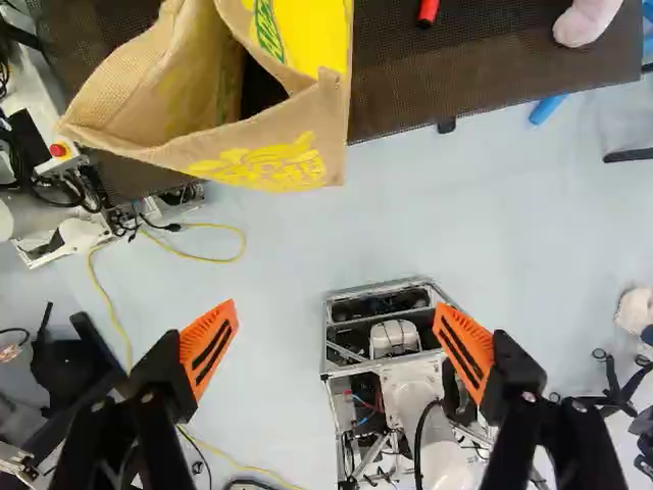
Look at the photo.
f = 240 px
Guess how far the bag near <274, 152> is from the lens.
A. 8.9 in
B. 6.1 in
A. 8.9 in
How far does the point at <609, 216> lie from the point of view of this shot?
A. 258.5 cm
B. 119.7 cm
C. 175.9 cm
B. 119.7 cm
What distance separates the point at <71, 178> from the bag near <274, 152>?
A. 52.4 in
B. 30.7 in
B. 30.7 in
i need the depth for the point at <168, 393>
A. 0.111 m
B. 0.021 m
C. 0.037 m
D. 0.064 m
A. 0.111 m
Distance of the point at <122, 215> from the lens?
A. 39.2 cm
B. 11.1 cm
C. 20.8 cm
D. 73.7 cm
D. 73.7 cm
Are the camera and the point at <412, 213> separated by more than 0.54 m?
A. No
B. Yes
B. Yes
